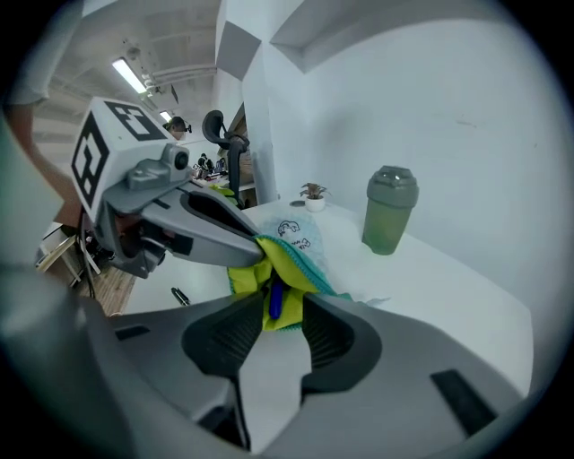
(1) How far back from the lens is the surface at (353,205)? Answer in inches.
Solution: 19.2 inches
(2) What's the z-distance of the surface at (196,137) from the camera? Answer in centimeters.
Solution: 346.4 centimeters
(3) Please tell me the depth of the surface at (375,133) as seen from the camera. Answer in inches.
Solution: 12.5 inches
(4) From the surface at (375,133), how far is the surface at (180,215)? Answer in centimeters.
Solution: 49.4 centimeters
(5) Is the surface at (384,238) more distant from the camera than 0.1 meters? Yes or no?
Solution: yes
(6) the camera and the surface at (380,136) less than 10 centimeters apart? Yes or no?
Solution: no
